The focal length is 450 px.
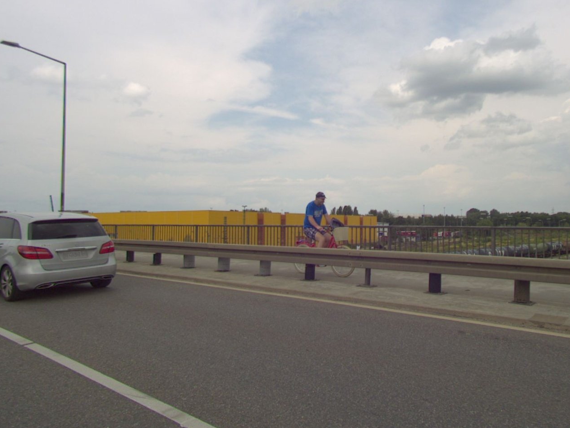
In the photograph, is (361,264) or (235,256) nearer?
(361,264)

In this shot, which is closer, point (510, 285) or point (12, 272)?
point (510, 285)

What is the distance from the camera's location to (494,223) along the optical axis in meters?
8.90

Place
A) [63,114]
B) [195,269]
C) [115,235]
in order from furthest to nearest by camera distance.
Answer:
[63,114] > [195,269] > [115,235]

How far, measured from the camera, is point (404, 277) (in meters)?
8.70

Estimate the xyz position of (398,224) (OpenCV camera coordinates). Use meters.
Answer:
(2.69, 0.24, 10.41)

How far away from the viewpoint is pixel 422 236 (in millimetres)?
10001

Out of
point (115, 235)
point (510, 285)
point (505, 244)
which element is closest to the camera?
point (510, 285)

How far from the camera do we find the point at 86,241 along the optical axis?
25.3 ft

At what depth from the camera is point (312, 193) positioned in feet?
32.5

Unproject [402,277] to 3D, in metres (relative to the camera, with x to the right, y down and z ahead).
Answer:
(2.31, 1.21, 8.71)

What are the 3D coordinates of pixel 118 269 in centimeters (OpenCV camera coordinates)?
(-283, 91, 800)

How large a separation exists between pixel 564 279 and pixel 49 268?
24.2 ft

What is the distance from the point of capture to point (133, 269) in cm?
822

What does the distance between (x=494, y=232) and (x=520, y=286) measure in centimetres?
185

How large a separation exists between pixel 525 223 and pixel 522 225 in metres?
0.07

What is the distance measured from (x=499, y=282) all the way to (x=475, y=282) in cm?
41

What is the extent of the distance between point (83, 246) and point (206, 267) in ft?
13.2

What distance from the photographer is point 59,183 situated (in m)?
21.8

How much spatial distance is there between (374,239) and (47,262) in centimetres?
680

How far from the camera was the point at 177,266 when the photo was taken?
1179cm

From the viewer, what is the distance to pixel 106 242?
7910 millimetres

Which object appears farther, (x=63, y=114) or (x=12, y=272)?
(x=63, y=114)
